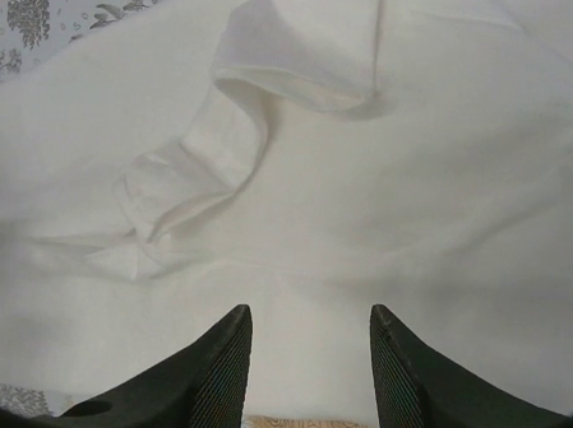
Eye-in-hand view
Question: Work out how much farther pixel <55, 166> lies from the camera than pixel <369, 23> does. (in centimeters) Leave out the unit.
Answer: 15

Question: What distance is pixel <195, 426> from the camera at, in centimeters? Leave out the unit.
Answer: 8

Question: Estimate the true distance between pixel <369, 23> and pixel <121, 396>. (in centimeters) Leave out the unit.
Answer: 17

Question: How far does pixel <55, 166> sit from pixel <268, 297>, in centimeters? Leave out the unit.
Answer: 20

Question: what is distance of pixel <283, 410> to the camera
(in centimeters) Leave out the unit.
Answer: 24

